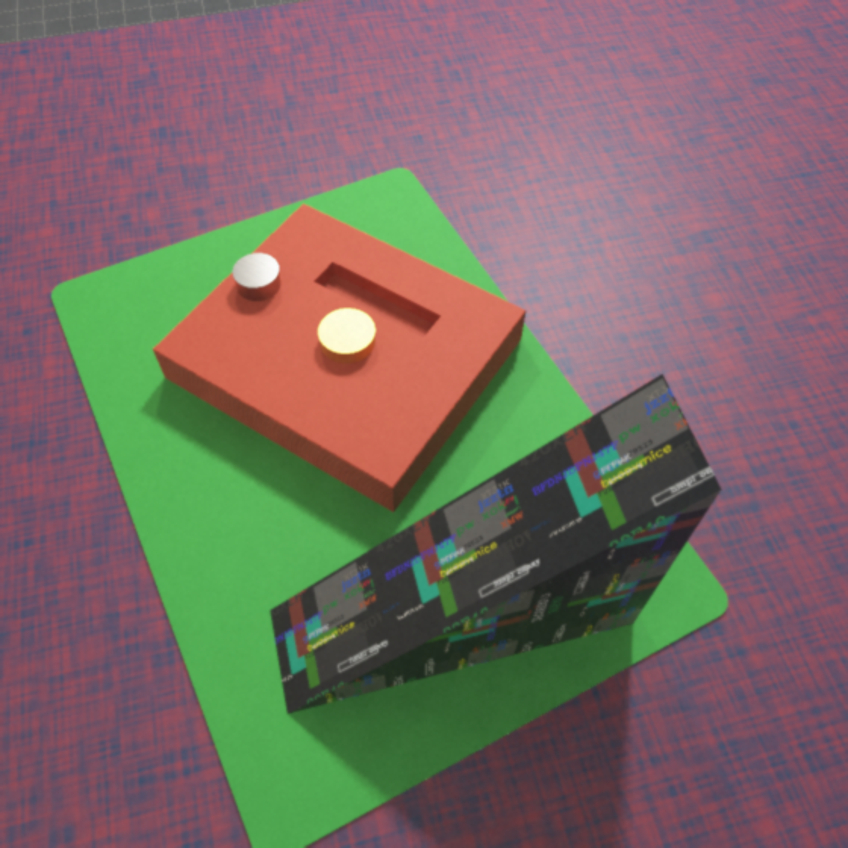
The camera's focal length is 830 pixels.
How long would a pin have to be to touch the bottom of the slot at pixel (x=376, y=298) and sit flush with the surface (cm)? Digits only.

1.0

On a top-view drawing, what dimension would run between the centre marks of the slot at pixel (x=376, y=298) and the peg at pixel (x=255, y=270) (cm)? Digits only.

6.6

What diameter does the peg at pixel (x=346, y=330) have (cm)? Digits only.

2.9

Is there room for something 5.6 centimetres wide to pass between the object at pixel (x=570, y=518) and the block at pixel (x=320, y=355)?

No.

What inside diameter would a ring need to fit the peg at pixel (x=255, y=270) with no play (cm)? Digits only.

2.4

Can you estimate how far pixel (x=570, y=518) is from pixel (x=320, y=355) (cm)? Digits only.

18.2

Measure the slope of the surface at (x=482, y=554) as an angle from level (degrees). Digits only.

39

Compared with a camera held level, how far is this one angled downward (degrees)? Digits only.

58

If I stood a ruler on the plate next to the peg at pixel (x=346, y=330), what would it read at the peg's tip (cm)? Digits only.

0.9

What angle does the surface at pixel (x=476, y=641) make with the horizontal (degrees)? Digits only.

90

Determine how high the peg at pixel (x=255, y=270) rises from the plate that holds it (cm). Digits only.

1.2

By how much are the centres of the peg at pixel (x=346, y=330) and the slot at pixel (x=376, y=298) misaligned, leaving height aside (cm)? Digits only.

3.3

